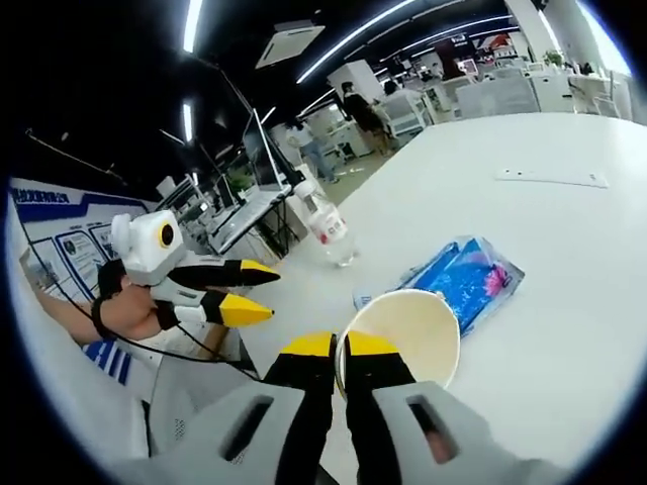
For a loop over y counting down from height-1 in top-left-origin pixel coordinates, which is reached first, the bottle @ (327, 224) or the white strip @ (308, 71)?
The bottle
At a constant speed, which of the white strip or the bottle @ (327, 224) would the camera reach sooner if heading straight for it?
The bottle
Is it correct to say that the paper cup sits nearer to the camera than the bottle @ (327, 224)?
Yes
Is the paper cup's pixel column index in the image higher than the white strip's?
Yes
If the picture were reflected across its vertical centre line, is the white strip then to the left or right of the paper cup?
Right
